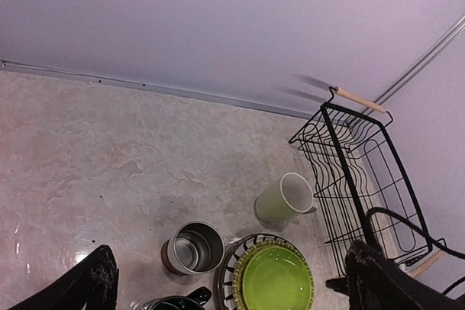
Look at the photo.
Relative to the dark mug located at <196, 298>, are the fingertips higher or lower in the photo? higher
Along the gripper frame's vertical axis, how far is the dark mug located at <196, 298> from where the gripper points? down: 0.262 m
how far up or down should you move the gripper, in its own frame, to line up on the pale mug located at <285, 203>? down: 0.233 m
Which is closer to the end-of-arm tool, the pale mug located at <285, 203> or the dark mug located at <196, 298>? dark mug
